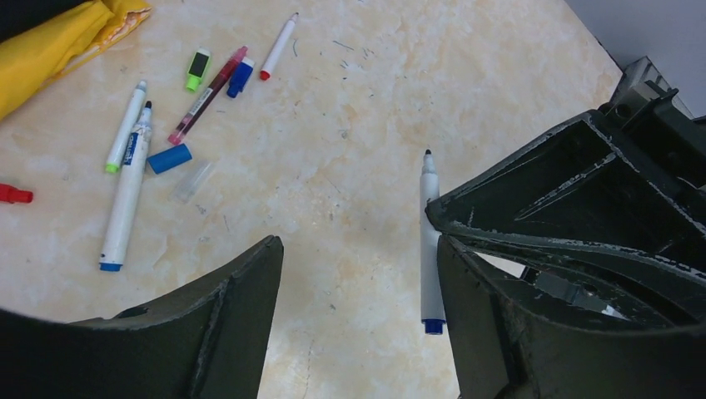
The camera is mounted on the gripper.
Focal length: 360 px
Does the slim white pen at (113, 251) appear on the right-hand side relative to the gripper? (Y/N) N
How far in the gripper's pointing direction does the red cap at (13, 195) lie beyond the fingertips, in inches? Around 3.2in forward.
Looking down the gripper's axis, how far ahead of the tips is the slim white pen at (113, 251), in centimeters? That'd be 5.8cm.
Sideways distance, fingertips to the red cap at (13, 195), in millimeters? 241mm to the left, roughly.
